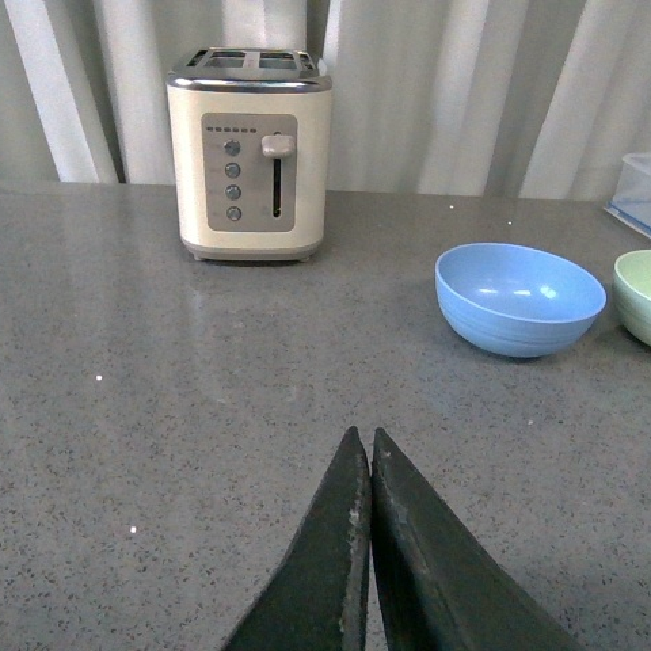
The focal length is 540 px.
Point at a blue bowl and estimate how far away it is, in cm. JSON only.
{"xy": [520, 301], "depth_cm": 48.5}
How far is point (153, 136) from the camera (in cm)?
73.3
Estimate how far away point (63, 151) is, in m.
0.751
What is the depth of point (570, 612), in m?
0.262
